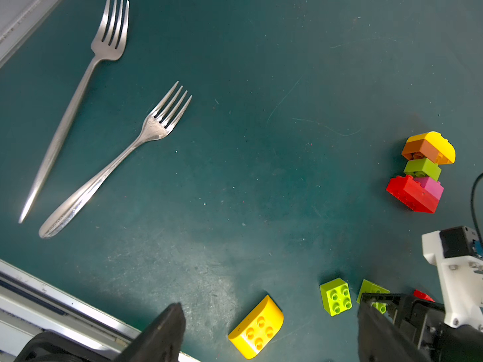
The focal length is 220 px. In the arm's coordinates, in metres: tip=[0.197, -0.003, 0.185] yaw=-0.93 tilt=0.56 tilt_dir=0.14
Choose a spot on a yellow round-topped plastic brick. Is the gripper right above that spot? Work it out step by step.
Yellow round-topped plastic brick: pixel (250, 336)
Going straight down, the gripper lands at: (230, 242)
Gap right in the picture ≈ 0.020 m
Gap up in the picture ≈ -0.096 m
Picture right, in the arm's axes = (cos(yaw), sin(yaw)) = (cos(-0.93), sin(-0.93)) = (0.598, -0.802)
Picture up, in the arm's axes = (-sin(yaw), cos(yaw)) = (0.802, 0.598)
Move = gap right × picture right + gap up × picture up = 0.020 × (0.598, -0.802) + (-0.096) × (0.802, 0.598) = (-0.065, -0.073) m
Goal = tip + move = (0.197, -0.003) + (-0.065, -0.073) = (0.132, -0.076) m
Distance to move = √((-0.065)² + (-0.073)²) = 0.098 m
Lined up (within 0.02 m)? 0.098 ≥ 0.02, so no
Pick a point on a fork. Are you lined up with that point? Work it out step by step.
Fork: pixel (109, 42)
Going straight down, the gripper lands at: (230, 242)
Gap right in the picture ≈ -0.124 m
Gap up in the picture ≈ 0.201 m
Picture right, in the arm's axes = (cos(yaw), sin(yaw)) = (cos(-0.93), sin(-0.93)) = (0.598, -0.802)
Picture up, in the arm's axes = (-sin(yaw), cos(yaw)) = (0.802, 0.598)
Move = gap right × picture right + gap up × picture up = -0.124 × (0.598, -0.802) + 0.201 × (0.802, 0.598) = (0.087, 0.220) m
Goal = tip + move = (0.197, -0.003) + (0.087, 0.220) = (0.284, 0.217) m
Distance to move = √(0.087² + 0.220²) = 0.237 m
Lined up (within 0.02 m)? 0.237 ≥ 0.02, so no
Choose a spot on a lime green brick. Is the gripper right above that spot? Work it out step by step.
Lime green brick: pixel (334, 291)
Going straight down, the gripper lands at: (230, 242)
Gap right in the picture ≈ 0.128 m
Gap up in the picture ≈ -0.061 m
Picture right, in the arm's axes = (cos(yaw), sin(yaw)) = (cos(-0.93), sin(-0.93)) = (0.598, -0.802)
Picture up, in the arm's axes = (-sin(yaw), cos(yaw)) = (0.802, 0.598)
Move = gap right × picture right + gap up × picture up = 0.128 × (0.598, -0.802) + (-0.061) × (0.802, 0.598) = (0.028, -0.139) m
Goal = tip + move = (0.197, -0.003) + (0.028, -0.139) = (0.225, -0.142) m
Distance to move = √(0.028² + (-0.139)²) = 0.142 m
Lined up (within 0.02 m)? 0.142 ≥ 0.02, so no
